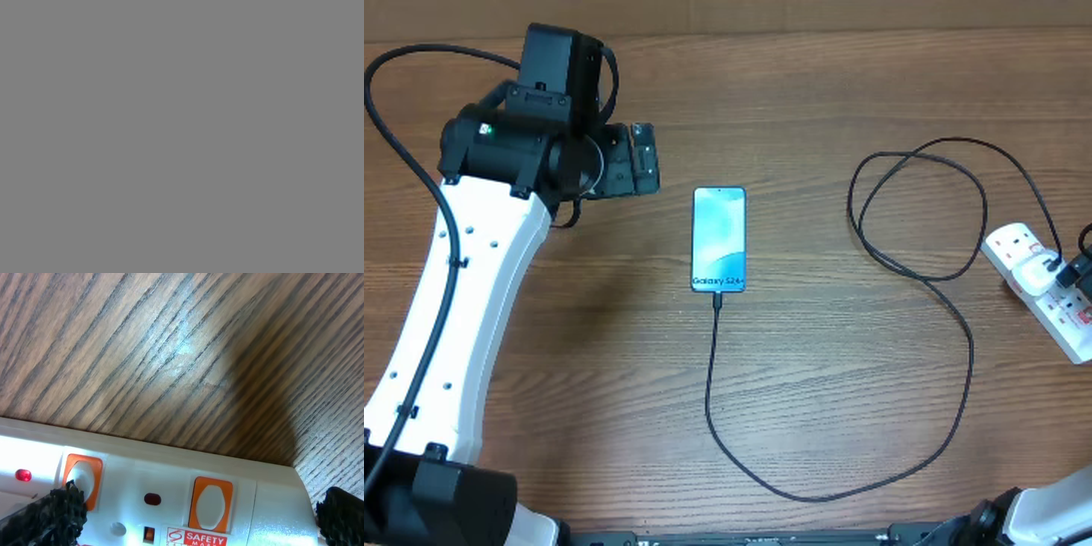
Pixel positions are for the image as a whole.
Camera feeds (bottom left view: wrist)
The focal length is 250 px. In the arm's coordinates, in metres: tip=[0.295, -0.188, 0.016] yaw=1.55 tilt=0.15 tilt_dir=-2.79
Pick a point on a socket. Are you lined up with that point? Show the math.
Socket: at (268, 494)
Where the gripper would land: (205, 495)
Offset right in the image: about 0.025 m
Offset up in the image: about 0.000 m
Image right, in the arm's axes = (cos(yaw), sin(yaw)) = (cos(1.55), sin(1.55)) = (0.021, 1.000)
Image up, in the arm's axes = (-sin(yaw), cos(yaw)) = (-1.000, 0.021)
Move = offset right * image right + offset up * image up = 0.025 * (0.021, 1.000) + 0.000 * (-1.000, 0.021) = (0.001, 0.025) m
New position = tip + move = (0.295, -0.188) + (0.001, 0.025) = (0.296, -0.163) m
Distance to move = sqrt(0.001^2 + 0.025^2) = 0.025 m
Lined up (within 0.02 m)? 0.025 >= 0.02, so no
